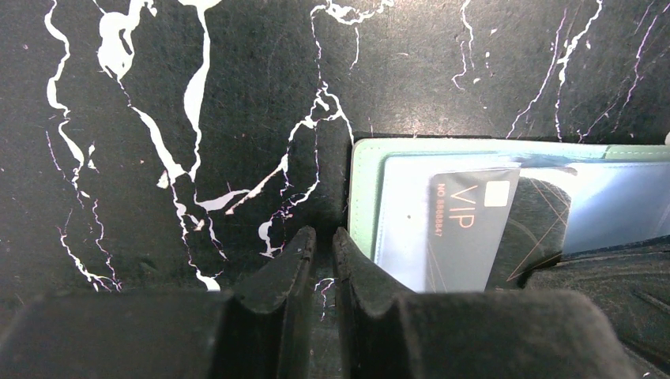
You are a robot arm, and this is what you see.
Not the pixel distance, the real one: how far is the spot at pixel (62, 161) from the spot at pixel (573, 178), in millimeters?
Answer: The distance from the spot at pixel (62, 161) to the spot at pixel (573, 178) is 199 millimeters.
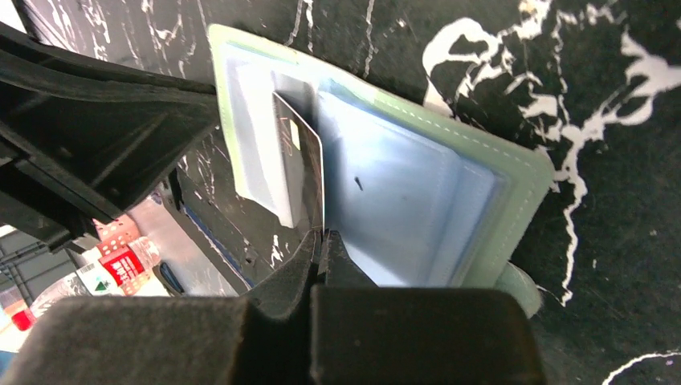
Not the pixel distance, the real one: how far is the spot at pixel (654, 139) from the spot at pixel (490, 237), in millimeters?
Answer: The distance from the spot at pixel (654, 139) to the spot at pixel (490, 237) is 47 millimeters.
